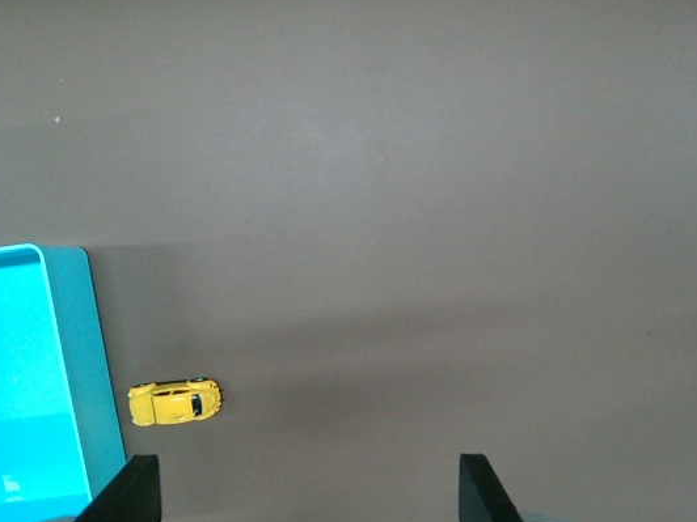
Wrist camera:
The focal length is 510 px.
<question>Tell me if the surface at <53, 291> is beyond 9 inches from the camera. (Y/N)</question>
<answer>Y</answer>
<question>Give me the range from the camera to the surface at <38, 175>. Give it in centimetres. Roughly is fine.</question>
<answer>57 centimetres</answer>
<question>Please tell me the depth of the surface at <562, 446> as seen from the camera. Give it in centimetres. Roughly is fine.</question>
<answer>61 centimetres</answer>
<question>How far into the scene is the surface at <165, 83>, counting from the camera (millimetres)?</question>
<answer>560 millimetres</answer>
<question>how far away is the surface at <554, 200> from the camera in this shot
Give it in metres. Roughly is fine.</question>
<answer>0.58 metres</answer>
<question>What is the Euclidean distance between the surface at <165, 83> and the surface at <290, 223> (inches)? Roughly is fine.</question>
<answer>8 inches</answer>
